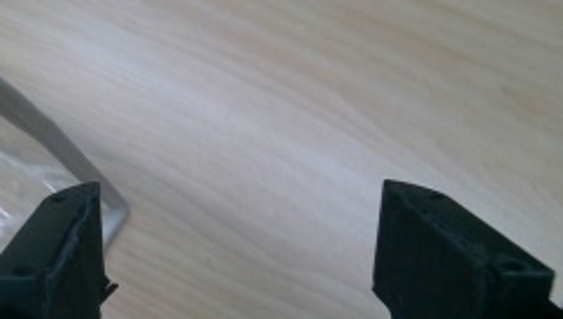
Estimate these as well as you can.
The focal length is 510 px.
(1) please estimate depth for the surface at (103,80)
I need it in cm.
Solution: 31.7 cm
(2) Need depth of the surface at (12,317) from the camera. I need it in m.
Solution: 0.063 m
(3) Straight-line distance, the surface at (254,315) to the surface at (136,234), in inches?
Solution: 3.1 in
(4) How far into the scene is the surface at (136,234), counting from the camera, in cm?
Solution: 27.5 cm
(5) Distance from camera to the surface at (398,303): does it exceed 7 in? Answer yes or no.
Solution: no
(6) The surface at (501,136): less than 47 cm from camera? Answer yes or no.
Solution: yes
